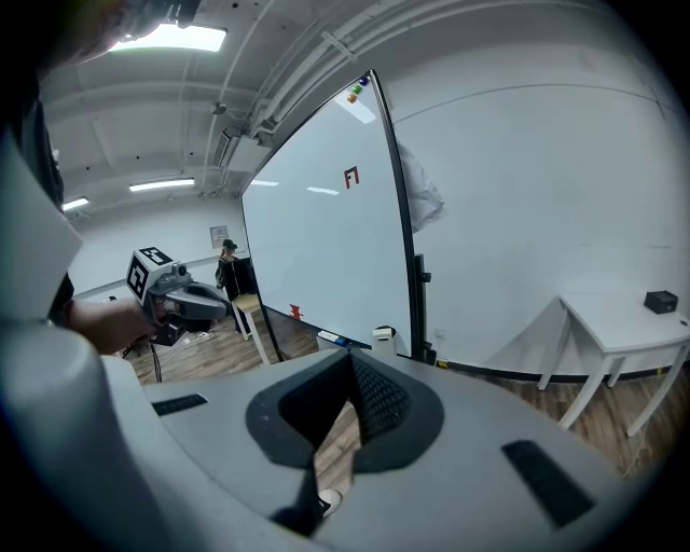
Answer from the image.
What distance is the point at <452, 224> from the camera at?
I'd estimate 100.3 cm.

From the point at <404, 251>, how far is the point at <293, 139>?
About 66.8 cm.

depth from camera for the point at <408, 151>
The depth is 34.3 cm.

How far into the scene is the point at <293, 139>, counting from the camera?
The camera is 56.9 cm from the point at <293, 139>.

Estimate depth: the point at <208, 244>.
371.2 cm from the camera.

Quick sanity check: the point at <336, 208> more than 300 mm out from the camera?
yes

